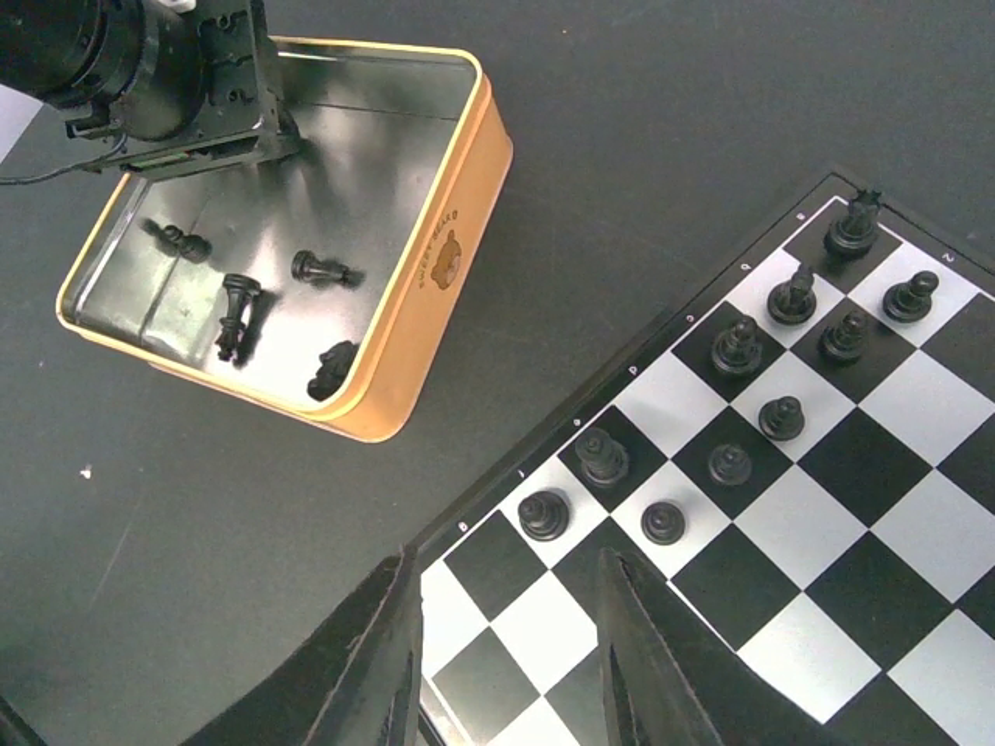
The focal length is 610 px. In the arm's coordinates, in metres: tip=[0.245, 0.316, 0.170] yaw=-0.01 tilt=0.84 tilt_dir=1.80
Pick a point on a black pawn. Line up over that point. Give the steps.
Black pawn: at (907, 303)
Going straight down, the gripper lands at: (607, 595)
Error right in the image ≈ 0.118 m
Error up in the image ≈ 0.100 m
Image right, in the arm's axes = (cos(yaw), sin(yaw)) = (cos(-0.01), sin(-0.01)) = (1.000, -0.010)
Image up, in the arm's axes = (-sin(yaw), cos(yaw)) = (0.010, 1.000)
Move = error right × image right + error up × image up = 0.118 × (1.000, -0.010) + 0.100 × (0.010, 1.000) = (0.119, 0.099) m
Target = tip + move = (0.245, 0.316) + (0.119, 0.099) = (0.364, 0.415) m
Length of the move = √(0.119² + 0.099²) = 0.155 m
Lined up before the move (within 0.02 m)? 0.155 ≥ 0.02, so no
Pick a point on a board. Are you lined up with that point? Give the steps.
Board: at (841, 568)
Going straight down, the gripper lands at: (607, 595)
Error right in the image ≈ 0.082 m
Error up in the image ≈ 0.008 m
Image right, in the arm's axes = (cos(yaw), sin(yaw)) = (cos(-0.01), sin(-0.01)) = (1.000, -0.010)
Image up, in the arm's axes = (-sin(yaw), cos(yaw)) = (0.010, 1.000)
Move = error right × image right + error up × image up = 0.082 × (1.000, -0.010) + 0.008 × (0.010, 1.000) = (0.082, 0.007) m
Target = tip + move = (0.245, 0.316) + (0.082, 0.007) = (0.327, 0.323) m
Length of the move = √(0.082² + 0.007²) = 0.082 m
Lined up (within 0.02 m)? 0.082 ≥ 0.02, so no
